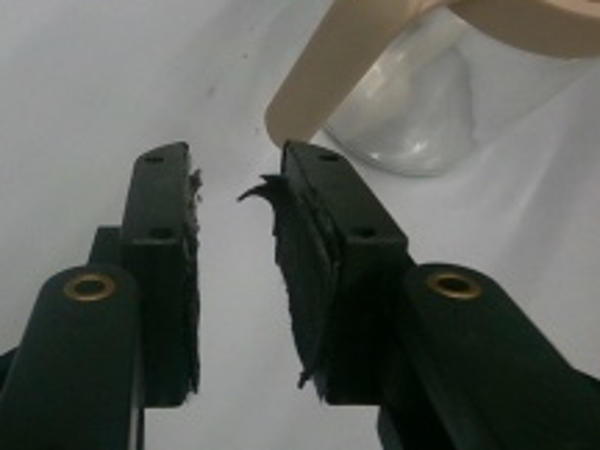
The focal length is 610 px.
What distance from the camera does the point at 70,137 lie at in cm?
19.5

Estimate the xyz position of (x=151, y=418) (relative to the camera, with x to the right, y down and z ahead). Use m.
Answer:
(-0.044, 0.056, 0.173)

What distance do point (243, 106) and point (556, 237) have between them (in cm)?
13.0

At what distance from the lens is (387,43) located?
15.4 cm

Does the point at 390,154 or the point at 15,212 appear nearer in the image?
the point at 15,212

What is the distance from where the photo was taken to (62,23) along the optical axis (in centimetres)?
21.0

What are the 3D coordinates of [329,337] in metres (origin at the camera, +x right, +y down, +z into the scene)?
(0.004, 0.016, 0.086)

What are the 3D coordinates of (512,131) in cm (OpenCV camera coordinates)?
(8.5, -3.9, 26.5)

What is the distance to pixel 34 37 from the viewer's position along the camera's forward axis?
20.4cm

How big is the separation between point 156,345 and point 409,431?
34 millimetres

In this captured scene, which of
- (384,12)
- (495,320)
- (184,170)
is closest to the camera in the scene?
(495,320)

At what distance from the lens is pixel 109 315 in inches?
2.70

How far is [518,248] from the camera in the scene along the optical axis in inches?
9.55

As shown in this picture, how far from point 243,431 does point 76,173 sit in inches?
3.83

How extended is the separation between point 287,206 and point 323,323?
26 mm

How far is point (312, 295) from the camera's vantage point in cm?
9.2

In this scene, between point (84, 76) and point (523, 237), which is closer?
point (84, 76)

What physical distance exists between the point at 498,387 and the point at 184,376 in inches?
1.62

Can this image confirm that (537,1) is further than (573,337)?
No

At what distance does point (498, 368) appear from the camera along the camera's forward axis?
0.217ft

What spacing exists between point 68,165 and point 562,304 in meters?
0.183

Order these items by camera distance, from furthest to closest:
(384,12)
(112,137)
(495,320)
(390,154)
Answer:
(390,154)
(112,137)
(384,12)
(495,320)

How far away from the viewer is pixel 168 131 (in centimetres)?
20.9
